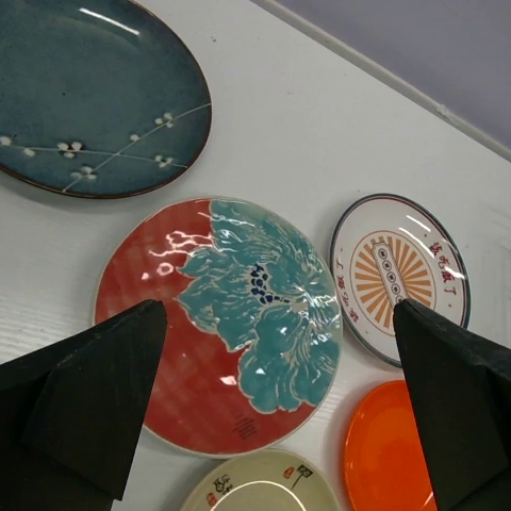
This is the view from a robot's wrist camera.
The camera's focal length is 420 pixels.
> How far are the tips of the gripper jaws from the orange-red plate near 385,471, in cm? Roughly is fine. Reply in plain English.
The distance separating the orange-red plate near 385,471 from the fingertips is 32 cm.
> The gripper tips — how far from the cream plate near 393,254, in cm? Roughly is fine. Reply in plain English.
The straight-line distance between the gripper tips and the cream plate near 393,254 is 35 cm.
